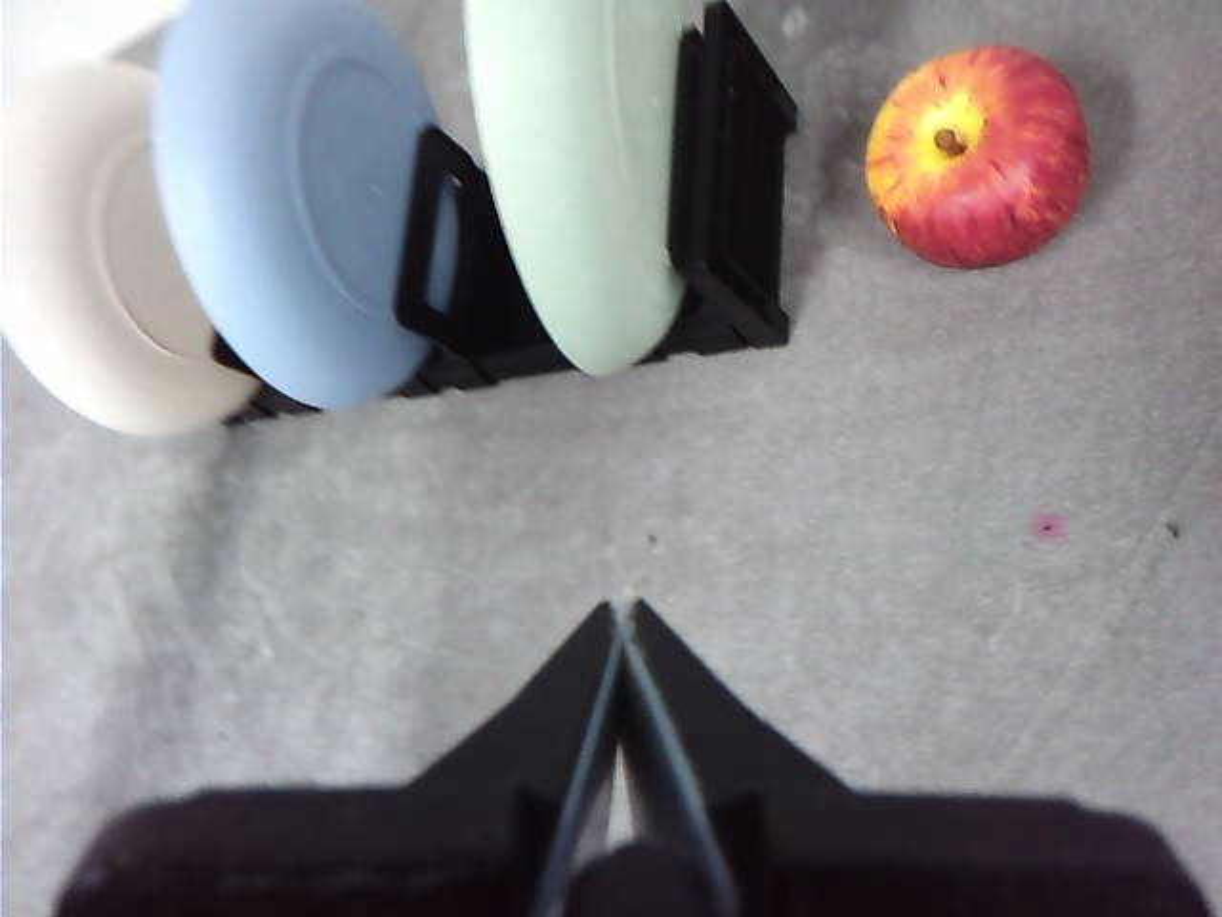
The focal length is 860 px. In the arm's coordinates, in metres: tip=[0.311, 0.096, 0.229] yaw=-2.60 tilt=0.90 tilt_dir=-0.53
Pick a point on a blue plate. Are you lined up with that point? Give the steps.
Blue plate: pixel (294, 109)
Going straight down, the gripper lands at: (934, 731)
Error right in the picture ≈ -0.181 m
Error up in the picture ≈ 0.228 m
Picture right, in the arm's axes = (cos(yaw), sin(yaw)) = (cos(-2.60), sin(-2.60)) = (-0.857, -0.516)
Picture up, in the arm's axes = (-sin(yaw), cos(yaw)) = (0.516, -0.857)
Move = error right × picture right + error up × picture up = -0.181 × (-0.857, -0.516) + 0.228 × (0.516, -0.857) = (0.273, -0.102) m
Target = tip + move = (0.311, 0.096) + (0.273, -0.102) = (0.584, -0.006) m
Length of the move = √(0.273² + (-0.102)²) = 0.291 m
Lined up (within 0.02 m)? 0.291 ≥ 0.02, so no
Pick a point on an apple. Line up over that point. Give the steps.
Apple: pixel (978, 153)
Going straight down, the gripper lands at: (934, 731)
Error right in the picture ≈ 0.052 m
Error up in the picture ≈ 0.174 m
Picture right, in the arm's axes = (cos(yaw), sin(yaw)) = (cos(-2.60), sin(-2.60)) = (-0.857, -0.516)
Picture up, in the arm's axes = (-sin(yaw), cos(yaw)) = (0.516, -0.857)
Move = error right × picture right + error up × picture up = 0.052 × (-0.857, -0.516) + 0.174 × (0.516, -0.857) = (0.045, -0.176) m
Target = tip + move = (0.311, 0.096) + (0.045, -0.176) = (0.356, -0.080) m
Length of the move = √(0.045² + (-0.176)²) = 0.182 m
Lined up to begin with (within 0.02 m)? 0.182 ≥ 0.02, so no
